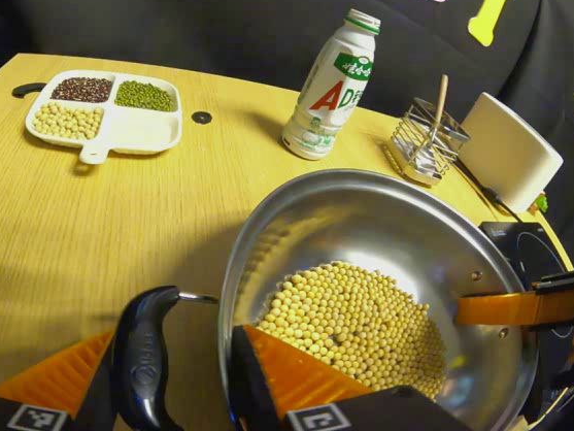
estimated depth of the steel pot seen at (342, 237) - 0.276 m
Distance (point (70, 265), the steel pot seen at (342, 237)) - 0.208 m
range delta point (175, 153) minus point (70, 265) - 0.131 m
point (147, 366)-point (121, 3) closer to camera - Point (147, 366)
point (285, 310) observed depth - 0.225 m
straight-line distance point (147, 366) to point (285, 310) - 0.134 m
closer one (point (158, 225), point (269, 207)) - Point (269, 207)
